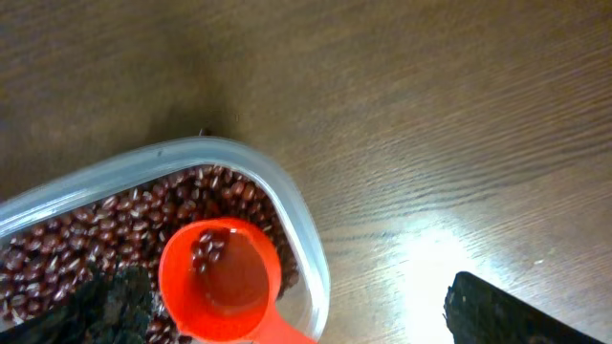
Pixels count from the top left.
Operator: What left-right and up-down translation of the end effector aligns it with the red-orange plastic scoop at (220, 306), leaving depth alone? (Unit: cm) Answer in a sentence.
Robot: Lining the jaws up with the red-orange plastic scoop requires a translation of 4.3 centimeters to the left and 6.0 centimeters down.
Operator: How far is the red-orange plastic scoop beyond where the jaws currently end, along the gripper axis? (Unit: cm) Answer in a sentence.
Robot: The red-orange plastic scoop lies ahead of the gripper tips, along the gripper axis, by 4.6 centimeters.
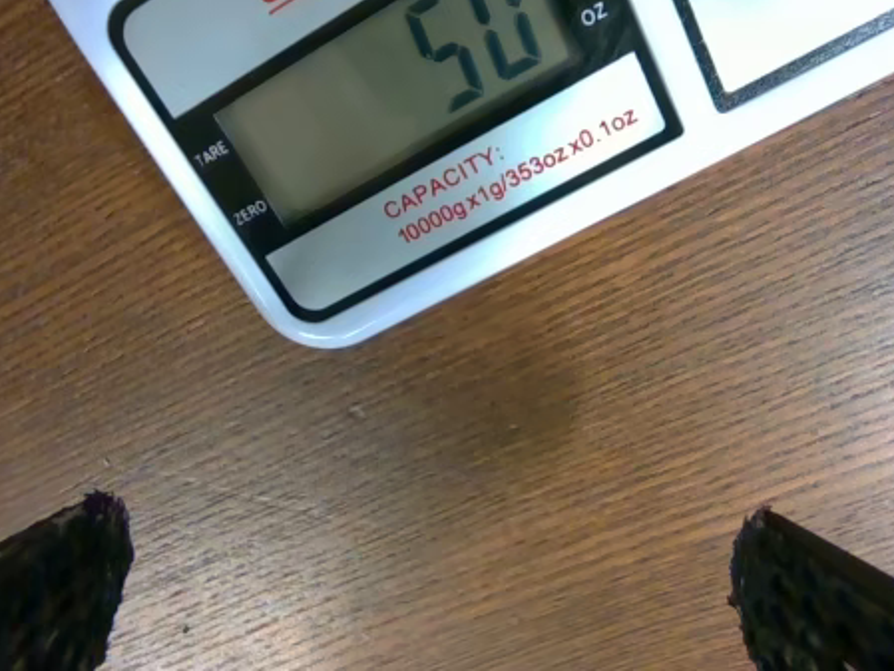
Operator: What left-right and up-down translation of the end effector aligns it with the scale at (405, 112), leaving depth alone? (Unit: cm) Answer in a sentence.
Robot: Lining the jaws up with the scale requires a translation of 0.5 centimeters to the left and 5.7 centimeters up.
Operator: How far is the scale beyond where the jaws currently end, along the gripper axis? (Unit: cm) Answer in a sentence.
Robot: The scale lies ahead of the gripper tips, along the gripper axis, by 2.9 centimeters.
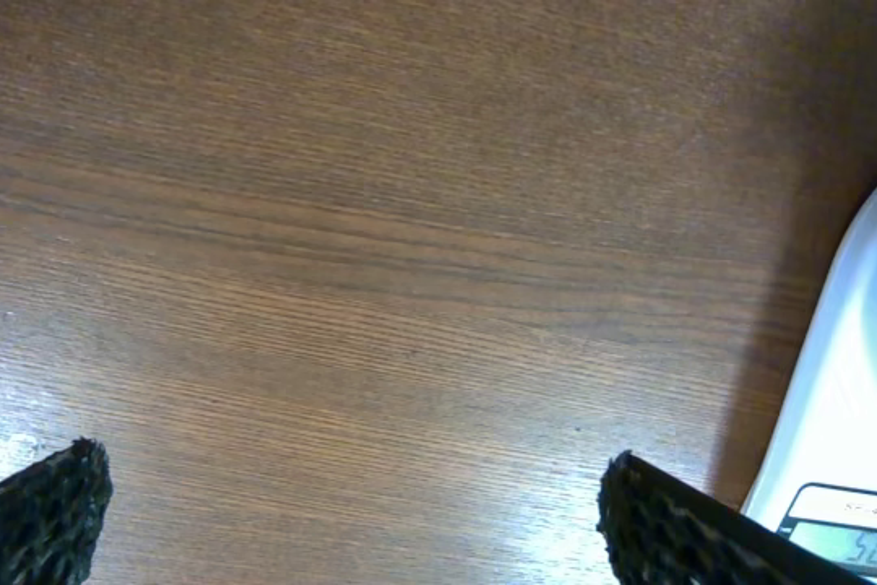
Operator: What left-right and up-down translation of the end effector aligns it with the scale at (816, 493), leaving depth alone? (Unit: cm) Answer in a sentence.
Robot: Lining the jaws up with the scale requires a translation of 18.4 centimeters to the right and 9.4 centimeters down.
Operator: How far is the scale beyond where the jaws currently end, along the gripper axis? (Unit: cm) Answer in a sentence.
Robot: The scale lies ahead of the gripper tips, along the gripper axis, by 8.5 centimeters.
